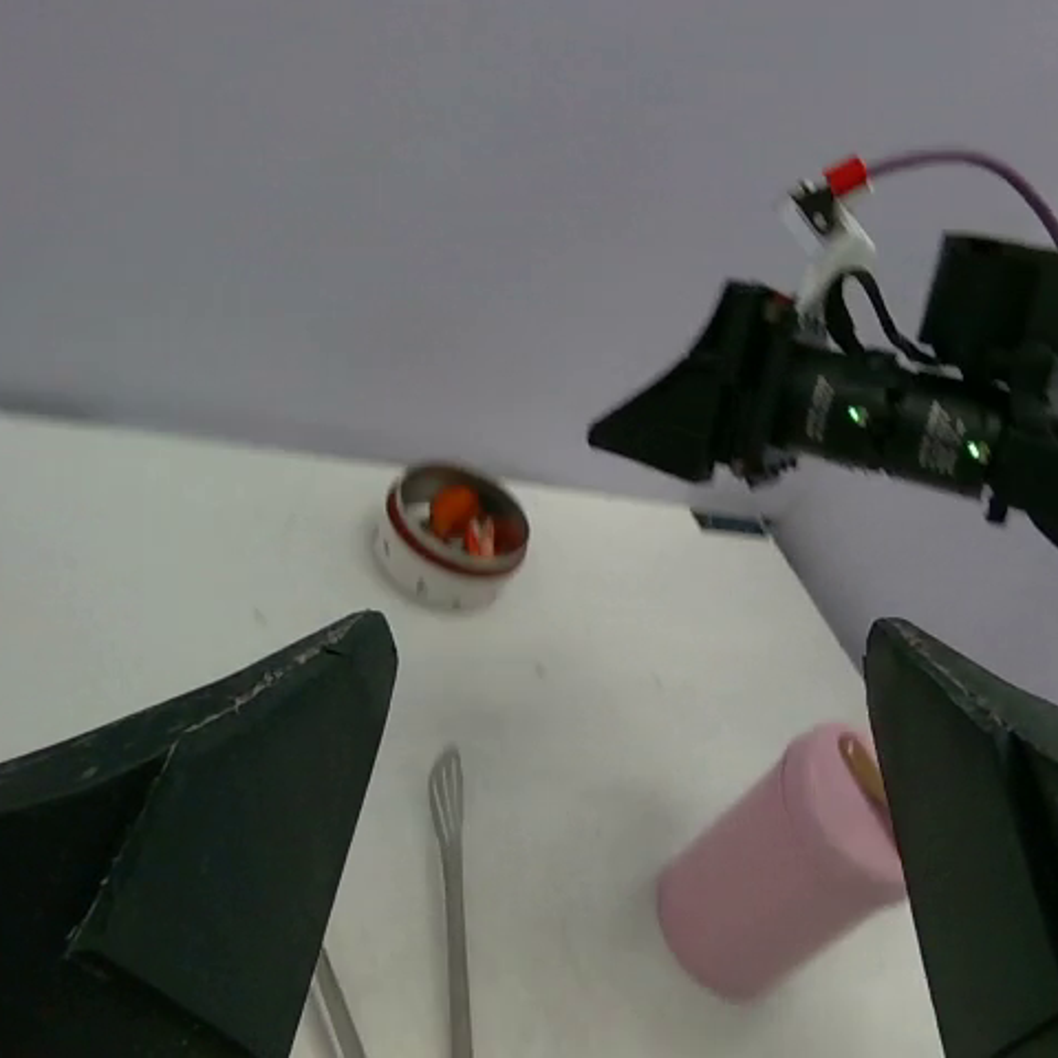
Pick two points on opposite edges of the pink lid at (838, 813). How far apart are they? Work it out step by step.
True span ≈ 9.1 cm
Endpoints: (818, 728), (856, 886)
Apparent span = √((856 - 818)² + (886 - 728)²) = 163 px
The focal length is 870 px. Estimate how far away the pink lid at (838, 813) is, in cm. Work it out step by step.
Distance = focal length × true span / apparent span = 870 × 9.1 / 163 = 48.6 cm
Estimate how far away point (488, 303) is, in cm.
67.6
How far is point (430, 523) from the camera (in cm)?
65.0
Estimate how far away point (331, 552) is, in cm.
64.2
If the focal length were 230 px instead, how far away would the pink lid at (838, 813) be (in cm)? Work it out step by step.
Distance = focal length × true span / apparent span = 230 × 9.1 / 163 = 12.8 cm
